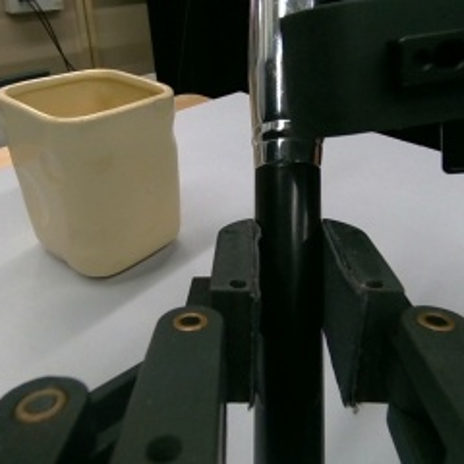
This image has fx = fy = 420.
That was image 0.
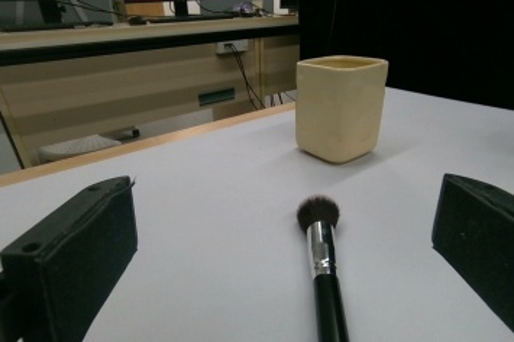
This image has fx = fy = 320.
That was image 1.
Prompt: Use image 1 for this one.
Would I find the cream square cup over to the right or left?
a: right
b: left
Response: a: right

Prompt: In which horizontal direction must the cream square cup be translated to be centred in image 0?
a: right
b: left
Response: a: right

